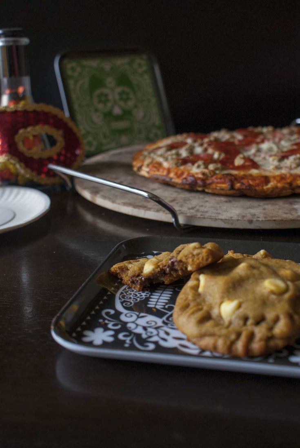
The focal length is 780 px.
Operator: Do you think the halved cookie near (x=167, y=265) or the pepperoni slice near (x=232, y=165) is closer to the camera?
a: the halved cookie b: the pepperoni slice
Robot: a
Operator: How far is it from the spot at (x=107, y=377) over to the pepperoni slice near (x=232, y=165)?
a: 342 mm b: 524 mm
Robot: a
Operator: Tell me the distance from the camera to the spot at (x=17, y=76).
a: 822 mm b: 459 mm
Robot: a
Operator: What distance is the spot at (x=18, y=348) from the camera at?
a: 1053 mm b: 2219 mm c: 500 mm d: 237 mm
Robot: c
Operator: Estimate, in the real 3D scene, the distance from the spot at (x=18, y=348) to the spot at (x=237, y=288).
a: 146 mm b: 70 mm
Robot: a
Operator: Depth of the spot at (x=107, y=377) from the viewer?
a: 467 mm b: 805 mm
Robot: a
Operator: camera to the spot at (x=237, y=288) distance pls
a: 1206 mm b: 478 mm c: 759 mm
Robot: b
